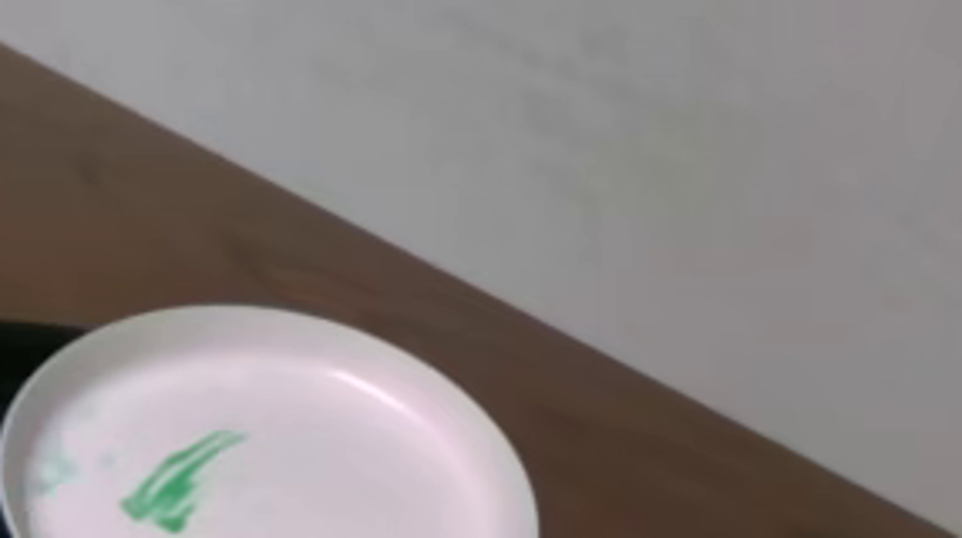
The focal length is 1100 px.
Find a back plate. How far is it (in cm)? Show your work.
Pixel: (270, 499)
Endpoints: (1, 506), (536, 506)
Size in pixels = 536 - 1 = 535 px
Real size ≈ 17.9 cm
Depth = focal length * real size / size in pixels = 1100 * 17.9 / 535 = 36.8 cm
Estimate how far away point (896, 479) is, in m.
0.586
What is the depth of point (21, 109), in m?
0.668
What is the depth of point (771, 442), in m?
0.607
